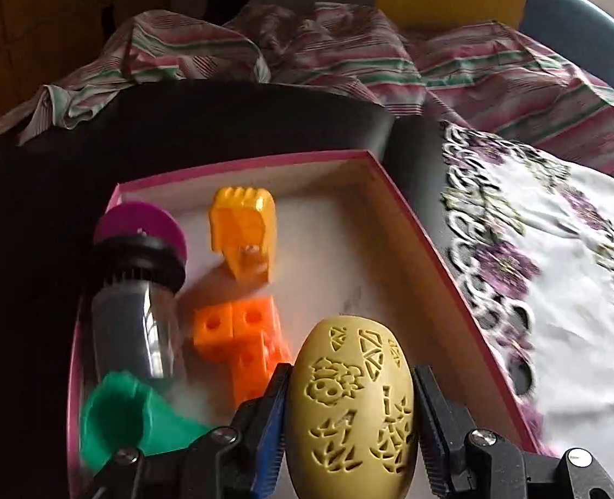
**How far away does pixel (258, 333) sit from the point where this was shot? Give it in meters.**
0.142

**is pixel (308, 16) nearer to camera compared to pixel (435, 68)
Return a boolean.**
false

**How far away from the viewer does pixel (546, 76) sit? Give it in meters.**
0.456

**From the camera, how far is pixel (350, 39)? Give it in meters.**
0.543

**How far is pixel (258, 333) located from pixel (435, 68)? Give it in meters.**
0.621

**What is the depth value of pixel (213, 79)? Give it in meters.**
0.454

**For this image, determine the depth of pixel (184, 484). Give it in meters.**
0.056

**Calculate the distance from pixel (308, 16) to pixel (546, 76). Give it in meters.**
0.531

